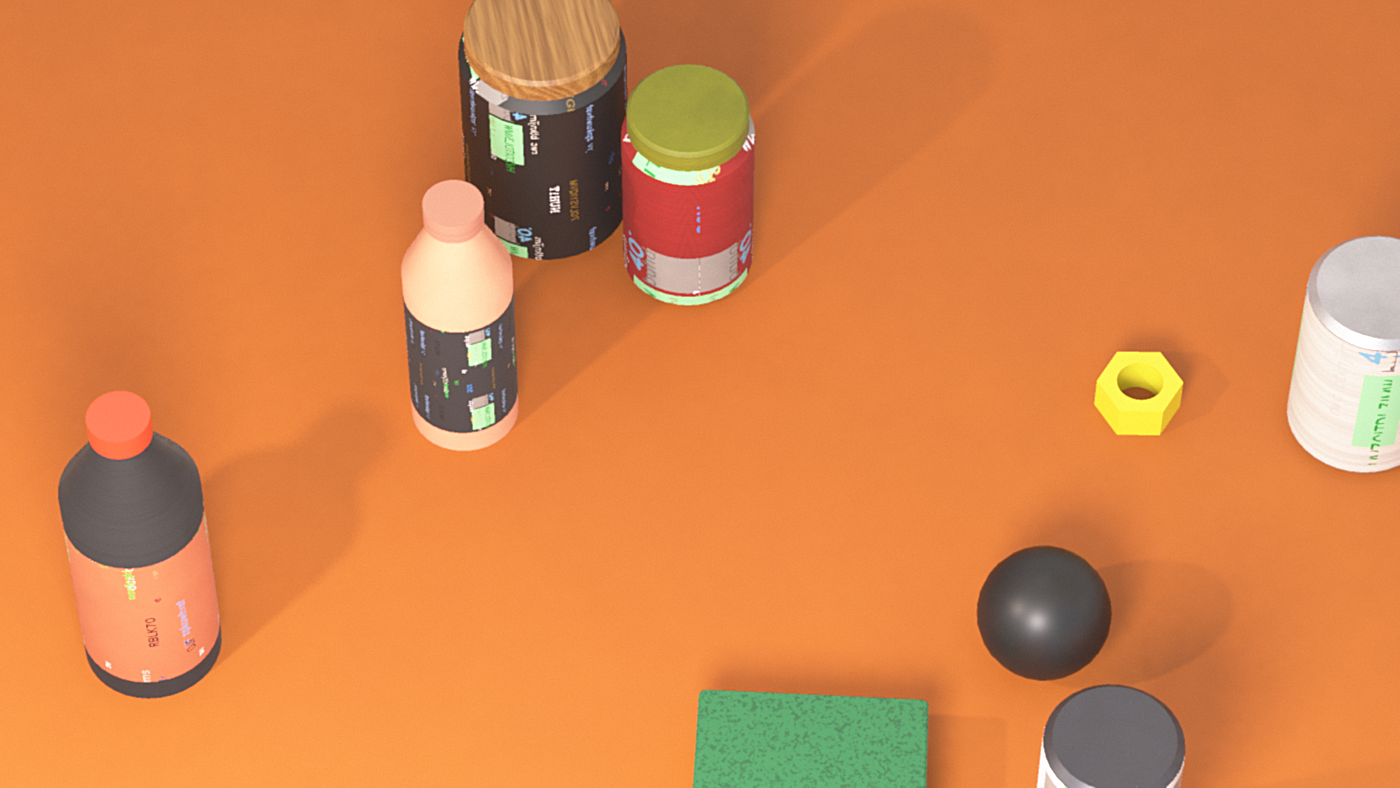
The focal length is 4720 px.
Can you tell how far the bottle seen at [139, 554] is from the camera? I need it in feet. Digits only.
=> 7.4
Estimate how far from the lens the spot at [944, 425] is. I need it in feet. Digits only.
=> 8.0
How far back from the lens is the spot at [788, 139]? I need it in feet. Digits only.
=> 8.4
What's the distance from my viewpoint to the jar seen at [544, 121]? I need it in feet. Digits only.
=> 7.9
How far off is the ball seen at [1044, 613] from whoever took this picture? I need it in feet. Digits only.
=> 7.6
